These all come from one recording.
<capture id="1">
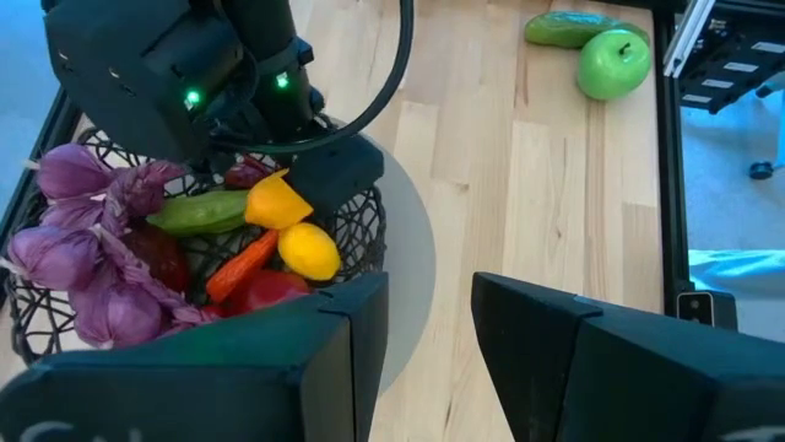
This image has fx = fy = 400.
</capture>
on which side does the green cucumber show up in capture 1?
left
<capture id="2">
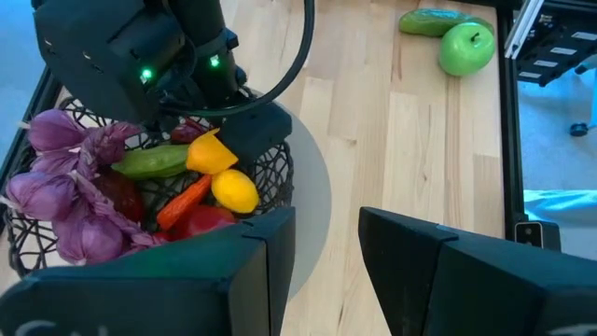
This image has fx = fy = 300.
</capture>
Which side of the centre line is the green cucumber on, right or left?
left
